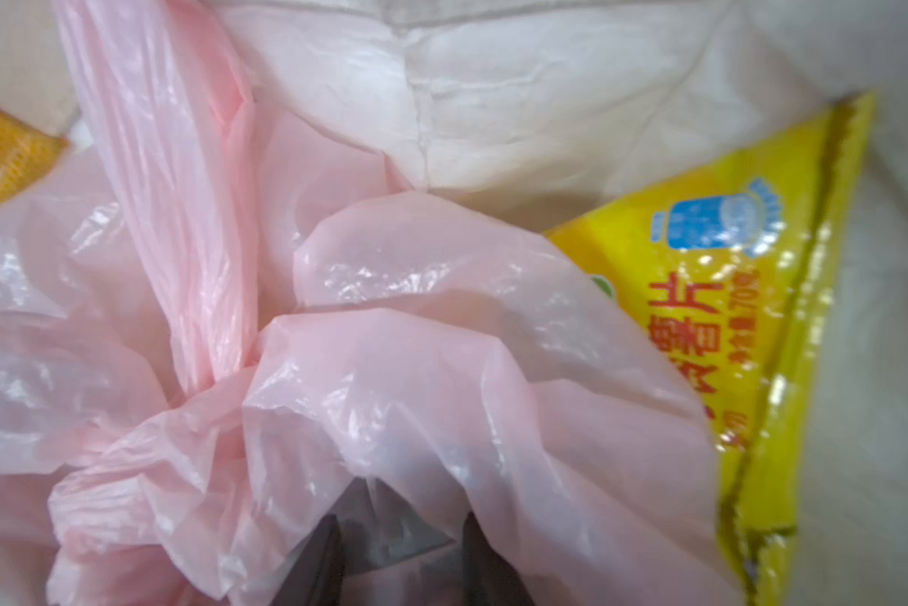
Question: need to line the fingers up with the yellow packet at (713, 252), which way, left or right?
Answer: Right, that's it.

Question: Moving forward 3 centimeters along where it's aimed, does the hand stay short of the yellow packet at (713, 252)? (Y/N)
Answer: N

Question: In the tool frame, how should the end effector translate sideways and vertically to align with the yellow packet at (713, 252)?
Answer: Shift 7.0 centimeters right and 6.3 centimeters up.

